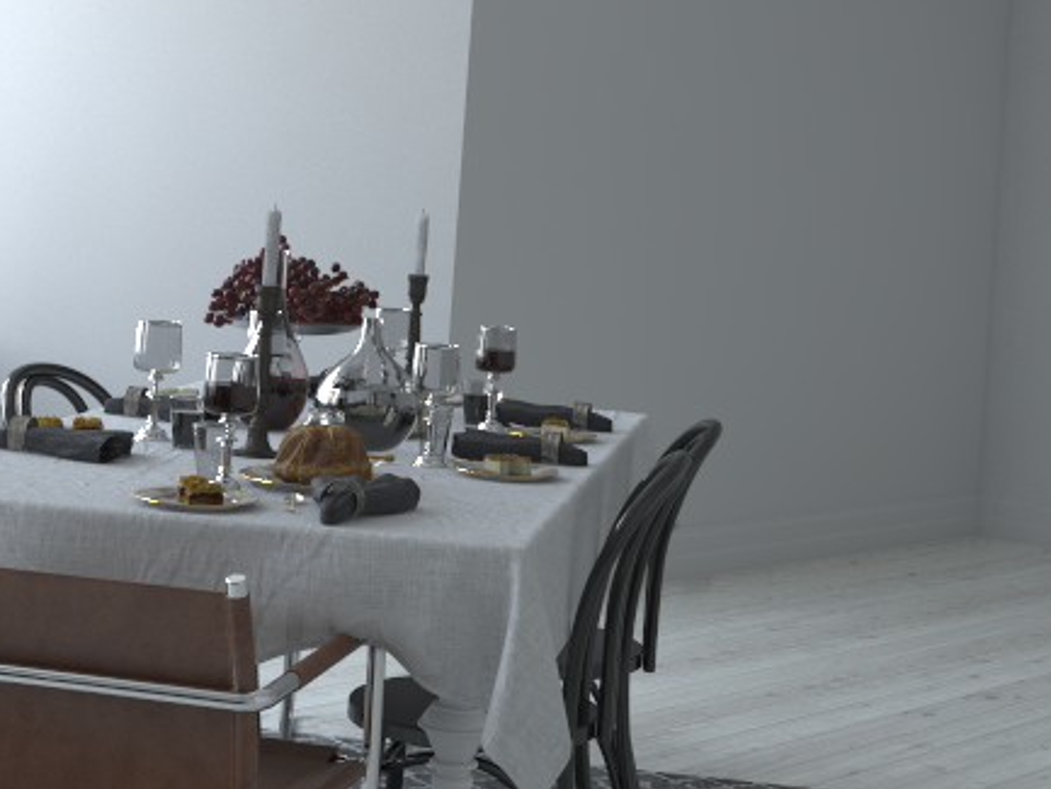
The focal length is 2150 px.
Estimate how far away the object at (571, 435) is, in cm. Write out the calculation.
Opposite edges: (508, 426), (598, 439)
Real size ≈ 18.3 cm
Apparent size = √((598 - 508)² + (439 - 426)²) = 91 px
Distance = focal length · real size / apparent size = 2150 · 18.3 / 91 = 432.4 cm
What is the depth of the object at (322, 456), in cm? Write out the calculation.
Opposite edges: (271, 469), (371, 461)
Real size ≈ 16.1 cm
Apparent size = √((371 - 271)² + (469 - 461)²) = 100 px
Distance = focal length · real size / apparent size = 2150 · 16.1 / 100 = 346.1 cm
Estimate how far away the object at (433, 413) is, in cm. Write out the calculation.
Opposite edges: (438, 343), (435, 467)
Real size ≈ 22.0 cm
Apparent size = √((438 - 435)² + (467 - 343)²) = 124 px
Distance = focal length · real size / apparent size = 2150 · 22.0 / 124 = 381.5 cm
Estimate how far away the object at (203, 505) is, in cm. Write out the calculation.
Opposite edges: (134, 498), (258, 503)
Real size ≈ 18.4 cm
Apparent size = √((258 - 134)² + (503 - 498)²) = 124 px
Distance = focal length · real size / apparent size = 2150 · 18.4 / 124 = 319.0 cm
